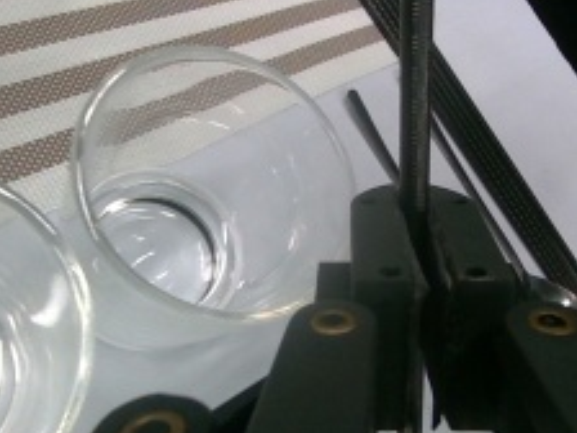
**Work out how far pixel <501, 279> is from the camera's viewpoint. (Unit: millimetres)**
~75mm.

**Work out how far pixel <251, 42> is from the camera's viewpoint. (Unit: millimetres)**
~269mm.

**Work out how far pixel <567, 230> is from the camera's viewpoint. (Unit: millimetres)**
~335mm.

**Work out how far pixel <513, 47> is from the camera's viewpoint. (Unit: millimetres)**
~378mm.

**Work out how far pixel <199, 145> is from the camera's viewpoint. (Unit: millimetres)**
~233mm.

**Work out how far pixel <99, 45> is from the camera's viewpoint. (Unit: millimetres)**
~232mm.

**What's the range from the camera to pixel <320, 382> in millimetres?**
~62mm.

